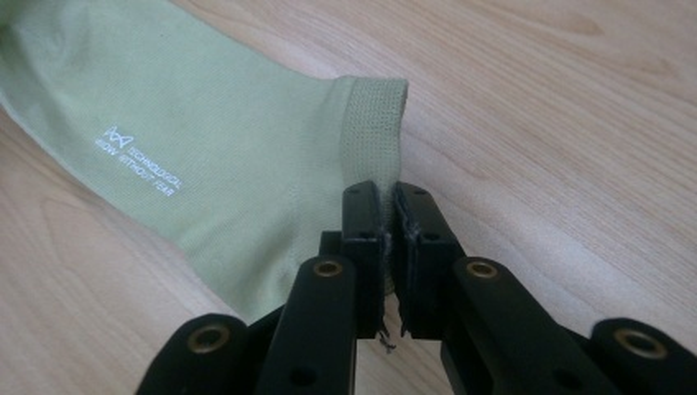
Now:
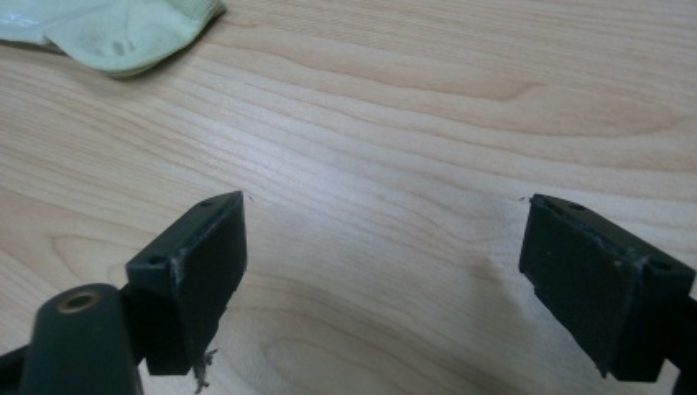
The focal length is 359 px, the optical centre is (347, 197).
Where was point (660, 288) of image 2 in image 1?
on the gripper
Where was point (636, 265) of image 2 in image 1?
on the gripper
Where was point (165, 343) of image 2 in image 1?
on the gripper
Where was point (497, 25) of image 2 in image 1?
out of view
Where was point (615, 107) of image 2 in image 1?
out of view
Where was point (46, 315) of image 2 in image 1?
on the gripper
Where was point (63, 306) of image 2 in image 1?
on the gripper
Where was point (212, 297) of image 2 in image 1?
on the gripper
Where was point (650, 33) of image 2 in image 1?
out of view
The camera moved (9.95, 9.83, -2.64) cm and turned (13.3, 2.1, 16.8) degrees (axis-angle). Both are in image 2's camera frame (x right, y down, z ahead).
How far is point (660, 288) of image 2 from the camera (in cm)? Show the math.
Match in image 1: it moves with the camera, so can't triangulate
Estimated depth ≈ 6.0 cm
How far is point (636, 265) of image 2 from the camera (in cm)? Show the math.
Match in image 1: it moves with the camera, so can't triangulate
Estimated depth ≈ 6.1 cm
